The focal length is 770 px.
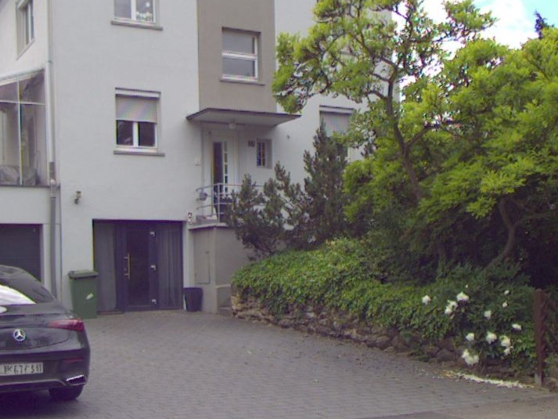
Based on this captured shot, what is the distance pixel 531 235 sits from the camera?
45.6 ft

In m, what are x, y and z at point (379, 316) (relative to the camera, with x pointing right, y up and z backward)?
(1.63, -1.70, -12.81)

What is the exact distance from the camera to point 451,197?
12.5m

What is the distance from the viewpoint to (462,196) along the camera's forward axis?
1064 centimetres

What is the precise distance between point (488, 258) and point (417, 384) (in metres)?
2.98

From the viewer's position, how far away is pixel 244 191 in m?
16.4

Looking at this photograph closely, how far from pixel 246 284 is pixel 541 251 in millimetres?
5860

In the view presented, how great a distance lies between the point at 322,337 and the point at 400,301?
1710 millimetres

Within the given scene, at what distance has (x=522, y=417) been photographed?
312 inches

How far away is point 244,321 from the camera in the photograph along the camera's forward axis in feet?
49.1

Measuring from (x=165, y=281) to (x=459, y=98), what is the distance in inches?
403

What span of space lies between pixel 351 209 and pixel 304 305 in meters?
2.08

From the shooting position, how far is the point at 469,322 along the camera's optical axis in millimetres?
11255

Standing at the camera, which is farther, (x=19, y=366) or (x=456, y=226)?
(x=456, y=226)

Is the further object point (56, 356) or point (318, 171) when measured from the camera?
point (318, 171)

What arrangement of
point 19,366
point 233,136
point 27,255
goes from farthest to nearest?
point 233,136 → point 27,255 → point 19,366

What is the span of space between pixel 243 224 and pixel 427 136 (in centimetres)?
437

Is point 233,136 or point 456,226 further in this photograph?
point 233,136

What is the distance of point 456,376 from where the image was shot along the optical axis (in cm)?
1046

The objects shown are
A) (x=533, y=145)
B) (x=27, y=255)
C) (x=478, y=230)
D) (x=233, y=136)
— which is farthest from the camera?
(x=233, y=136)

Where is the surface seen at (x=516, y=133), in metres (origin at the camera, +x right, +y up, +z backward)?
(3.24, 0.99, -11.30)

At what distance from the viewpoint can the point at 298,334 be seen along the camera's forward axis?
44.1 ft

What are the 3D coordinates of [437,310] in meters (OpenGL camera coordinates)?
(2.35, -1.48, -11.87)
